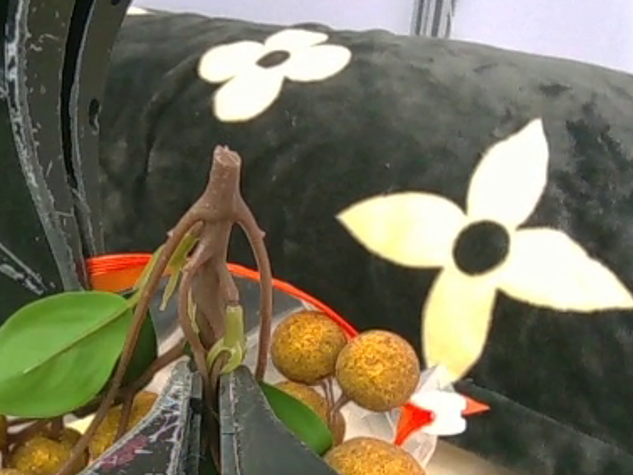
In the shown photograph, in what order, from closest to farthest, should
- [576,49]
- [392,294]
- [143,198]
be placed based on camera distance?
1. [392,294]
2. [143,198]
3. [576,49]

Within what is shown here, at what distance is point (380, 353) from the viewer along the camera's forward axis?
0.533 ft

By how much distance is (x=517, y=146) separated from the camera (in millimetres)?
420

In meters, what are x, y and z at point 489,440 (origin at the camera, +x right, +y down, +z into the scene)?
(0.101, 0.119, 0.391)

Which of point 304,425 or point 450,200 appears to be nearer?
point 304,425

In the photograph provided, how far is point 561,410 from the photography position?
0.38 m

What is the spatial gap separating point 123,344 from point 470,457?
353 mm

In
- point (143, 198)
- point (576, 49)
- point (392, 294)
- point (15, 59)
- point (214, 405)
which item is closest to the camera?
point (214, 405)

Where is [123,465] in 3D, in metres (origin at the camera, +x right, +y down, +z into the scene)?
(-0.026, 0.031, 0.084)

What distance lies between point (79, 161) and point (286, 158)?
10.36 inches

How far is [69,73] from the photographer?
16.6 cm

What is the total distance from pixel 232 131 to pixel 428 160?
0.419 feet

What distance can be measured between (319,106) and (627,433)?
26.1 centimetres

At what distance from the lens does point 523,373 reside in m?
0.39

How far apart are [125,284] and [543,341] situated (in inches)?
10.83

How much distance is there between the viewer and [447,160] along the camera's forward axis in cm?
41.5

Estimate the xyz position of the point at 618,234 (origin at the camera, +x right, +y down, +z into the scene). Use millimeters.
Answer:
(168, -1, 391)

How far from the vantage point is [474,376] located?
15.63 inches

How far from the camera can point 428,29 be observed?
86.1 cm

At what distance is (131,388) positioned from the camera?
0.15 m

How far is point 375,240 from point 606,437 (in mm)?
167

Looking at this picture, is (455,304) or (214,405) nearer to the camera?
(214,405)

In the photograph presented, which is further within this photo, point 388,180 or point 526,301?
point 388,180
